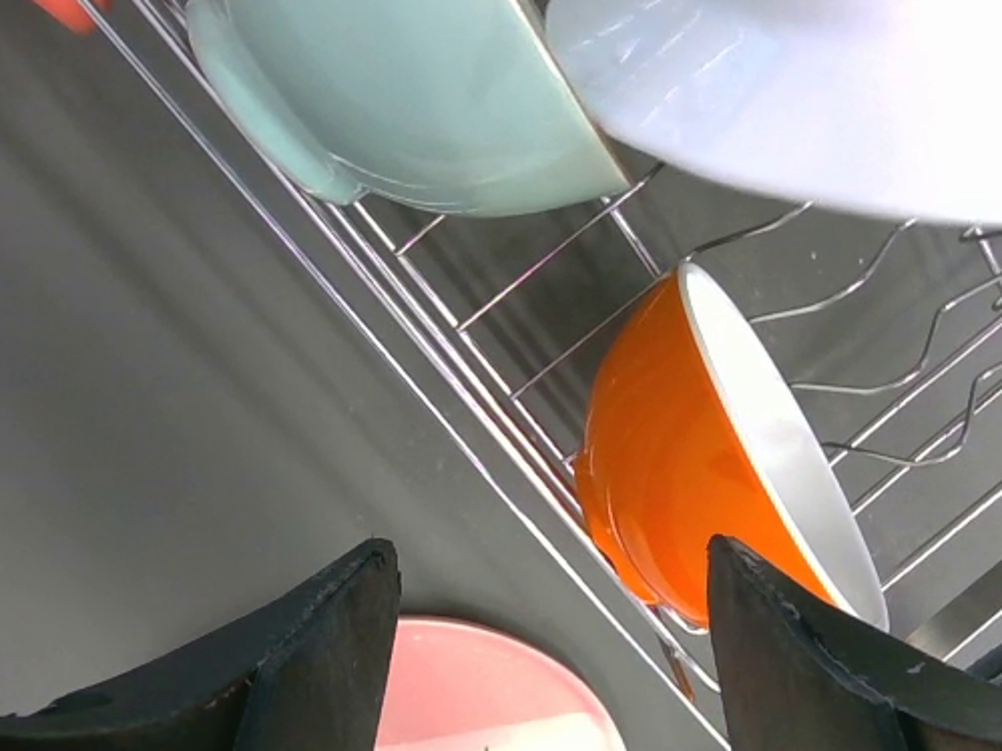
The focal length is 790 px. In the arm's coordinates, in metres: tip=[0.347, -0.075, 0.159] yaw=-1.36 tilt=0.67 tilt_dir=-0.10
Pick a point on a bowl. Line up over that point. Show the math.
Bowl: at (414, 95)
Going straight down, the gripper lands at: (462, 422)
Gap right in the picture ≈ -0.021 m
Gap up in the picture ≈ 0.083 m
Picture right, in the arm's axes = (cos(yaw), sin(yaw)) = (cos(-1.36), sin(-1.36)) = (0.209, -0.978)
Picture up, in the arm's axes = (-sin(yaw), cos(yaw)) = (0.978, 0.209)
Move = gap right × picture right + gap up × picture up = -0.021 × (0.209, -0.978) + 0.083 × (0.978, 0.209) = (0.077, 0.038) m
Target = tip + move = (0.347, -0.075) + (0.077, 0.038) = (0.424, -0.037) m
Length of the move = √(0.077² + 0.038²) = 0.086 m
Already lined up (within 0.02 m)? 0.086 ≥ 0.02, so no
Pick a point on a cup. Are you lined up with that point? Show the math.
Cup: at (695, 456)
Going straight down, the gripper lands at: (462, 422)
Gap right in the picture ≈ 0.036 m
Gap up in the picture ≈ 0.014 m, ignoring height (the point only appears below the landing spot because of the viewpoint)
Picture right, in the arm's axes = (cos(yaw), sin(yaw)) = (cos(-1.36), sin(-1.36)) = (0.209, -0.978)
Picture up, in the arm's axes = (-sin(yaw), cos(yaw)) = (0.978, 0.209)
Move = gap right × picture right + gap up × picture up = 0.036 × (0.209, -0.978) + 0.014 × (0.978, 0.209) = (0.021, -0.032) m
Target = tip + move = (0.347, -0.075) + (0.021, -0.032) = (0.368, -0.107) m
Length of the move = √(0.021² + (-0.032)²) = 0.038 m
Lined up (within 0.02 m)? 0.038 ≥ 0.02, so no
